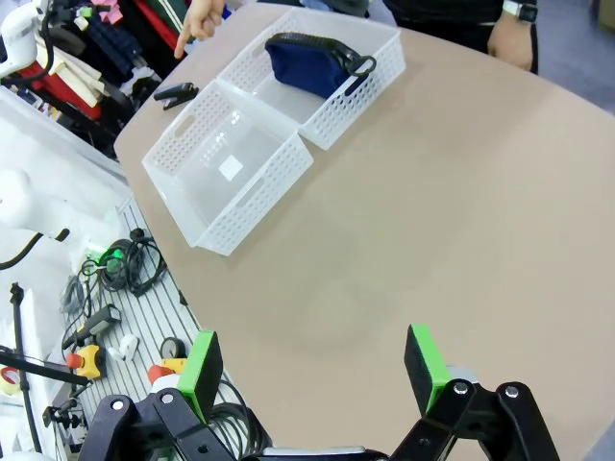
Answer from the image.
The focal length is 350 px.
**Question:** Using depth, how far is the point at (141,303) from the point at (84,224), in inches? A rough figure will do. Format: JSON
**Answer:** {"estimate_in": 12}

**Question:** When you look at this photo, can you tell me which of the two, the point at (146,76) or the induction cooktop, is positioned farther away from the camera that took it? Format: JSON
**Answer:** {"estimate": null}

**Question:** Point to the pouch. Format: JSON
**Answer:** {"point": [306, 64]}

